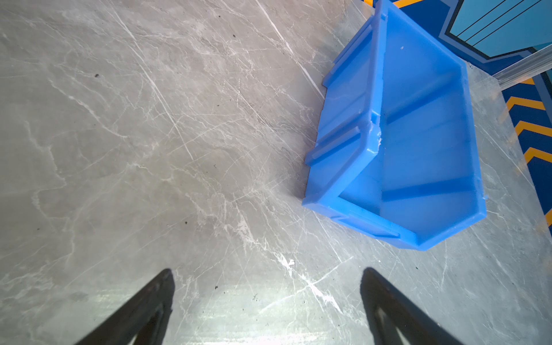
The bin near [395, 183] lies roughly 265 millimetres from the fingertips.
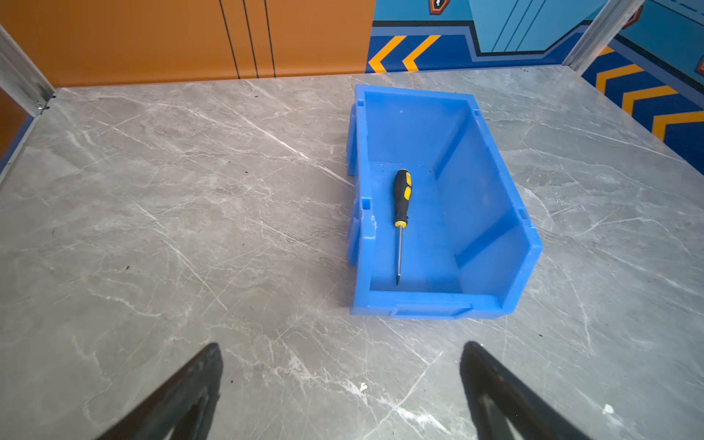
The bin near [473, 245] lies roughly 237 millimetres from the fingertips.
